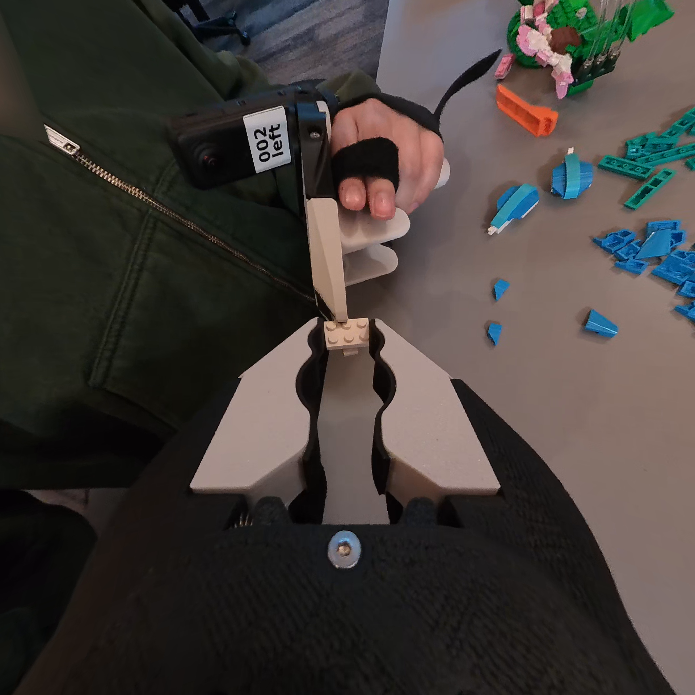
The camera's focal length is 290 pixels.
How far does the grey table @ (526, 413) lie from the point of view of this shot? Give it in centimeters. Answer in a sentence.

From the viewpoint of this photo, the grey table @ (526, 413) is 19.3cm away.

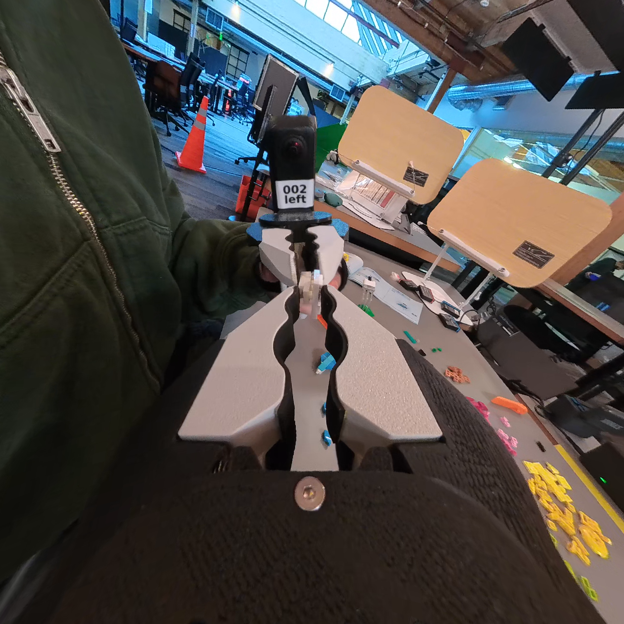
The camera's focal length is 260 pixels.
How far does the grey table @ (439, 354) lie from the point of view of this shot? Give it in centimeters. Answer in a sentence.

From the viewpoint of this photo, the grey table @ (439, 354) is 53.3cm away.

